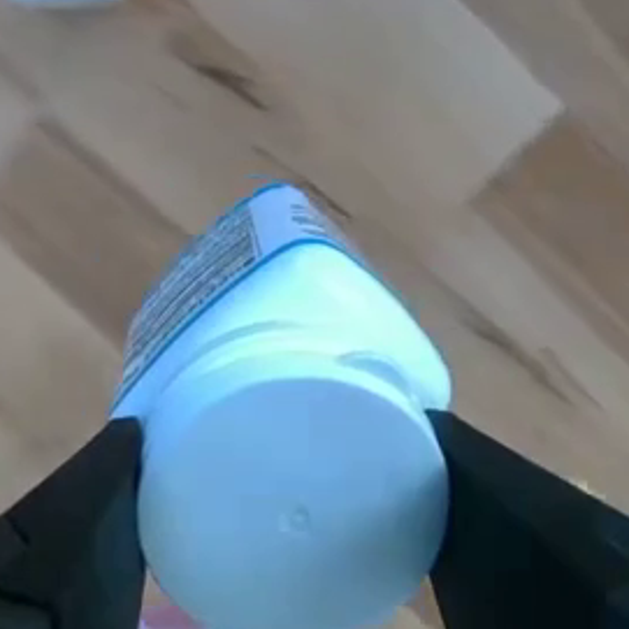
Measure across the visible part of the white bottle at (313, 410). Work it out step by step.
True size ≈ 5.0 cm
Edges: (146, 555), (414, 323)
Size in the image = √((414 - 146)² + (555 - 323)²) = 354 px
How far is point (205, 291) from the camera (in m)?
0.118
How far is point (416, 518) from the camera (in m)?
0.090
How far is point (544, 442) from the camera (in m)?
0.216
